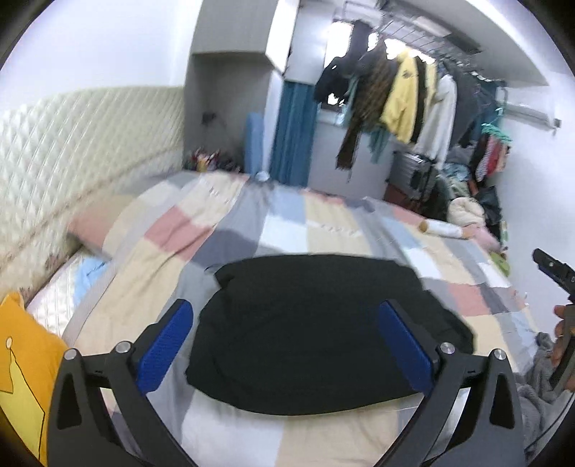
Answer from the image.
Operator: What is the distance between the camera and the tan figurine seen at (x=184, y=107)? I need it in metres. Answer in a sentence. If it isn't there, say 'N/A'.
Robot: N/A
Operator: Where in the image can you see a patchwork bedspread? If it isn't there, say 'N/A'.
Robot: (x=288, y=230)
